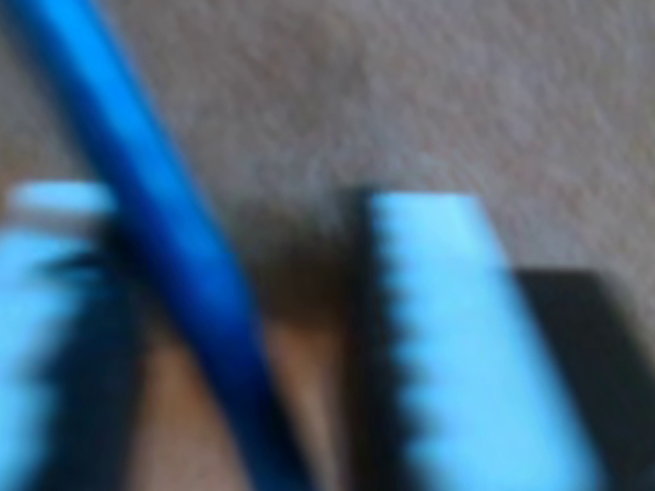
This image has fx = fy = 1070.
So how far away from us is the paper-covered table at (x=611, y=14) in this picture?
8.3 centimeters.
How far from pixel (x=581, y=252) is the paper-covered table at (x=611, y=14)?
2.0 centimeters.
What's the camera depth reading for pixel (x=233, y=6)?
8.0 centimeters.
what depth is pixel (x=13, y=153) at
8.2 centimeters.
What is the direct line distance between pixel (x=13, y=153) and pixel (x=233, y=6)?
2.1 centimeters.
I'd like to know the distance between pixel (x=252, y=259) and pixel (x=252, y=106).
1.3 centimeters.
